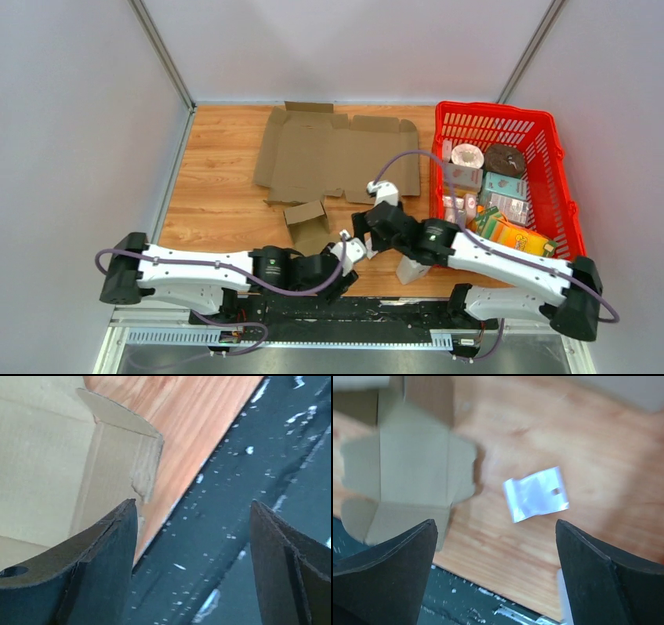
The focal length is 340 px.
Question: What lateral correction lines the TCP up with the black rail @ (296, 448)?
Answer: 7.9 cm right.

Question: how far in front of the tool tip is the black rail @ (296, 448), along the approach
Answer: 9.5 cm.

